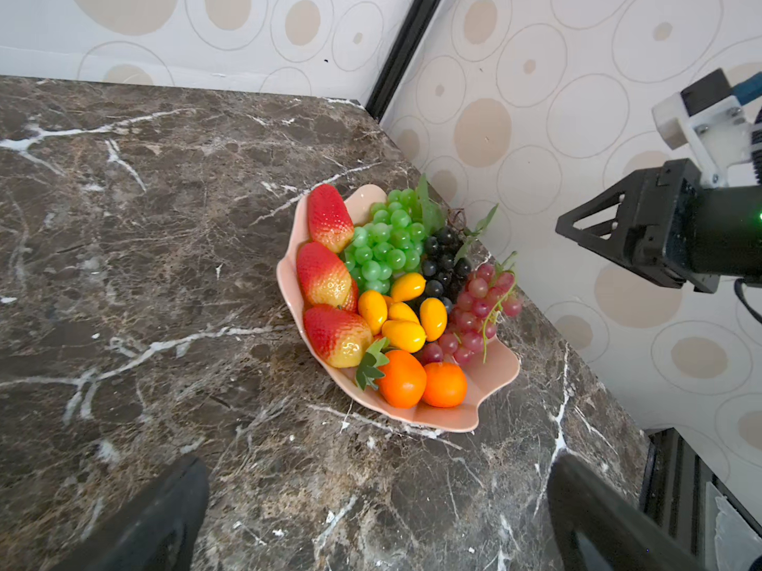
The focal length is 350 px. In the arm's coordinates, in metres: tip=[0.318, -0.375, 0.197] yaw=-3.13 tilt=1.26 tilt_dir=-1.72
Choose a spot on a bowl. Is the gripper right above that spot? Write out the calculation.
Bowl: at (492, 379)
Spot straight below the gripper: (237, 566)
Gap right in the image ≈ 0.188 m
Gap up in the image ≈ 0.132 m
Image right, in the arm's axes = (cos(yaw), sin(yaw)) = (cos(-3.13), sin(-3.13)) = (-1.000, -0.012)
Image up, in the arm's axes = (-sin(yaw), cos(yaw)) = (0.012, -1.000)
Move = gap right · image right + gap up · image up = 0.188 · (-1.000, -0.012) + 0.132 · (0.012, -1.000) = (-0.186, -0.134) m
Goal = tip + move = (0.318, -0.375) + (-0.186, -0.134) = (0.132, -0.509) m
Length of the move = √((-0.186)² + (-0.134)²) = 0.229 m
Lined up (within 0.02 m)? 0.229 ≥ 0.02, so no
